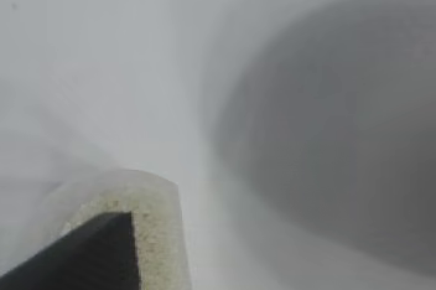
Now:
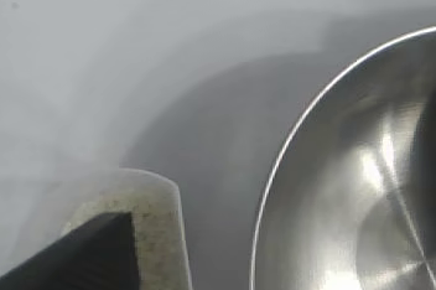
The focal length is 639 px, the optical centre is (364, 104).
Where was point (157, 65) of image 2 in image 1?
[158, 65]
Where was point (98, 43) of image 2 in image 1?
[99, 44]
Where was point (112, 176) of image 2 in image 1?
[112, 176]
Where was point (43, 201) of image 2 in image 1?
[44, 201]
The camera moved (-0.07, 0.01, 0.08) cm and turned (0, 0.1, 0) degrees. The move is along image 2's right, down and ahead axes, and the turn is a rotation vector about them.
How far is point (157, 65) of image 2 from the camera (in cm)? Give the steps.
Same point in image 1: (158, 65)
Lens distortion: small
Corrected for the turn = (158, 65) rotated by (0, -0.1, 0) degrees = (157, 65)
Shift in x = 157 - 157 = 0 px, too small to triangulate
Depth by eye ≈ 33.8 cm
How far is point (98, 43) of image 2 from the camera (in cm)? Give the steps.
Same point in image 1: (99, 44)
Lens distortion: small
Corrected for the turn = (99, 44) rotated by (0, -0.1, 0) degrees = (98, 44)
Shift in y = 44 - 43 = 1 px, too small to triangulate
Depth by eye ≈ 33.2 cm
